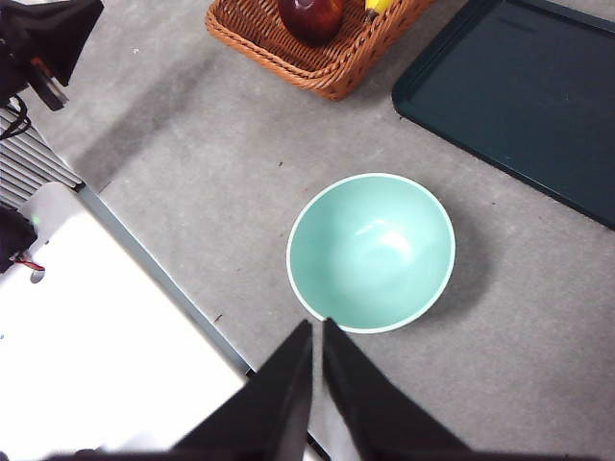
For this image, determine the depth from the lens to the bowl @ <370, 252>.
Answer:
36.0 cm
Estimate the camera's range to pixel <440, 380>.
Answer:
31.0 cm
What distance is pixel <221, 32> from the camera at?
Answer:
43.4 cm
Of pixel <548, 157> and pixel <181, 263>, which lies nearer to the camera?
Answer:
pixel <548, 157>
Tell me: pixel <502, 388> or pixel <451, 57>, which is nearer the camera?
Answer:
pixel <502, 388>
